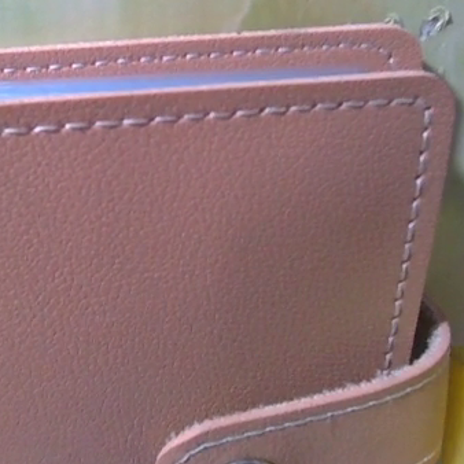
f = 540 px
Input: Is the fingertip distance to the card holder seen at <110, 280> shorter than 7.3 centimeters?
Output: yes
